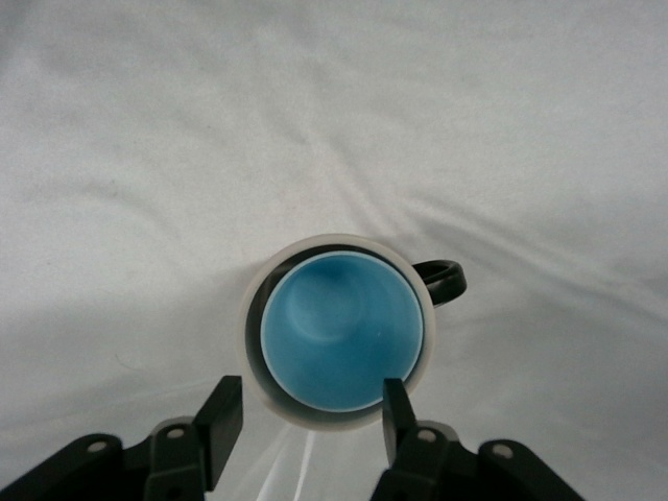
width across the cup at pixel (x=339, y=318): 9 cm
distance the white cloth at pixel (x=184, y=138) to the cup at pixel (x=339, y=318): 15 cm
